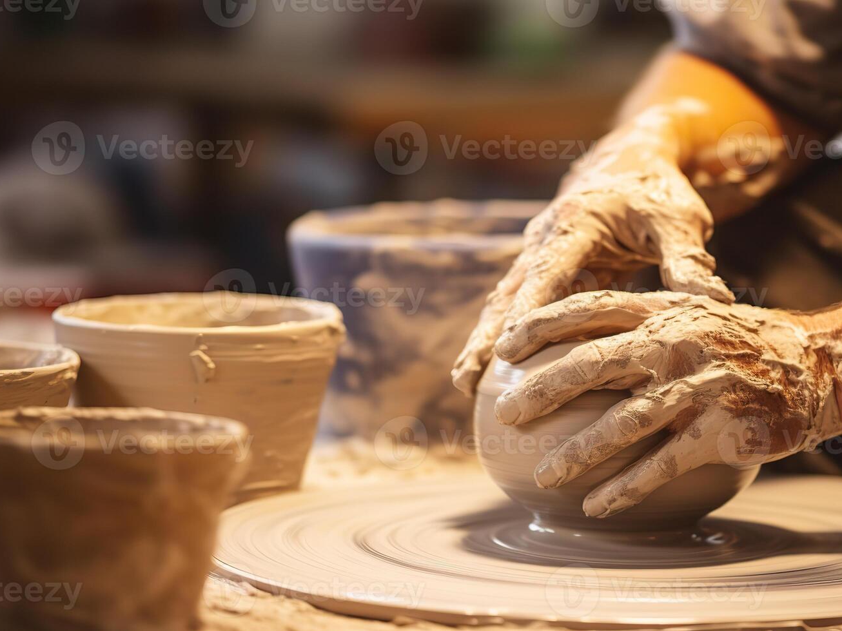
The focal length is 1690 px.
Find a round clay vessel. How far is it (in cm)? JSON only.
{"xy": [213, 365], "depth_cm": 93.0}
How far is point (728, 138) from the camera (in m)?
1.112
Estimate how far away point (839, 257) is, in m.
1.086
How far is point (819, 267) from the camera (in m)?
1.091
